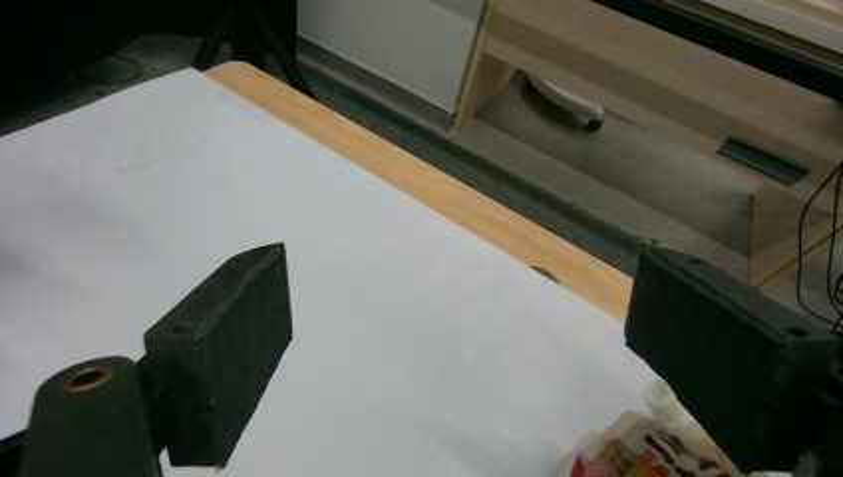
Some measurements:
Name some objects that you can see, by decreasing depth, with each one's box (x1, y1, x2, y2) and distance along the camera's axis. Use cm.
wooden desk: [455, 0, 843, 286], 119.8 cm
white paper sheet: [0, 70, 654, 477], 38.0 cm
snack bag: [571, 382, 742, 477], 24.4 cm

